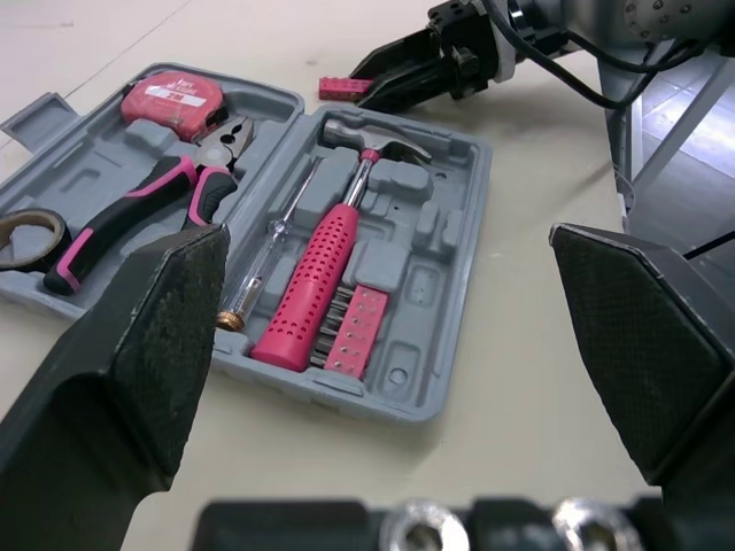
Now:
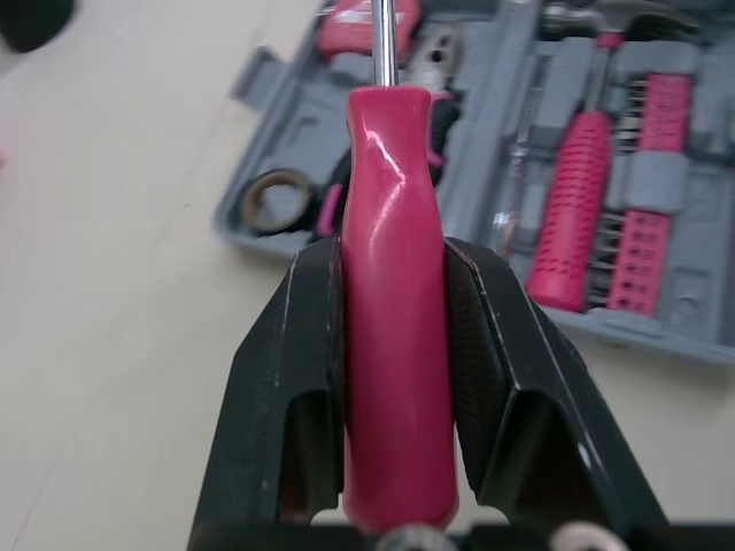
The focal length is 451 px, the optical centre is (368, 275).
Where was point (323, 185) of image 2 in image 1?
[77, 230]
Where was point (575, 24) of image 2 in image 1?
[347, 139]
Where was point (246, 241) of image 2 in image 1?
out of view
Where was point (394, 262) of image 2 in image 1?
moved
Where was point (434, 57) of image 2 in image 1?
[224, 139]
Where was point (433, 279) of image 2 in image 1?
moved
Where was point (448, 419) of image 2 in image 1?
on the gripper
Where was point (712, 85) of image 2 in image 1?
[437, 201]
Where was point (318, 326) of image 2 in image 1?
on the gripper
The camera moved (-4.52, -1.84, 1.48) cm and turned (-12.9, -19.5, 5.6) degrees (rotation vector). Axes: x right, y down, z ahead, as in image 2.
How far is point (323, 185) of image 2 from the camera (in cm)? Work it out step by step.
Same point in image 1: (77, 230)
Lens distortion: small
With the camera's turn undone = (77, 230) rotated by (12.9, 19.5, -5.6) degrees = (247, 156)
Parallax in x = 247 - 323 = -76 px
Pixels from centre = 247 - 368 = -121 px
Depth = (focal length · move right - pixels from centre · move ahead) / parallax = (451 · (-4.52) - (-121) · 1.48) / (-76) = (-2038.52 - (-179.08)) / (-76) = -1859.44 / (-76) = 24.5 cm
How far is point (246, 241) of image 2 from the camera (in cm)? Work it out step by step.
Same point in image 1: out of view, so can't triangulate
Depth ≈ 23.3 cm
